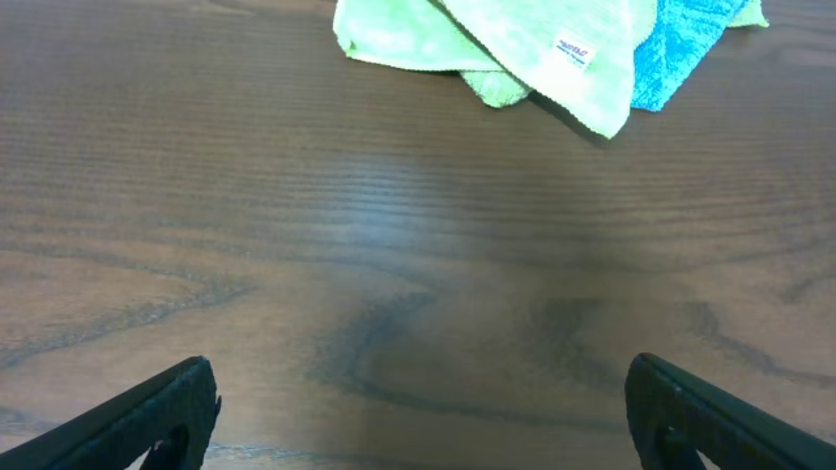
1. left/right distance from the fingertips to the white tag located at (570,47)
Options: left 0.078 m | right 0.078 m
right 0.078 m
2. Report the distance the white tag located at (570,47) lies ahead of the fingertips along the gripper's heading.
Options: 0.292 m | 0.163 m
0.163 m
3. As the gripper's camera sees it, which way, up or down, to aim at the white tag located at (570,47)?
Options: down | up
up
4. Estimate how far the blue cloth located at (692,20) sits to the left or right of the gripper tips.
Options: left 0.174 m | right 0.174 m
right 0.174 m
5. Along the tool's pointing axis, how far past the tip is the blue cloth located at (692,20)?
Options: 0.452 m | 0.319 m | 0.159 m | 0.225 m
0.225 m
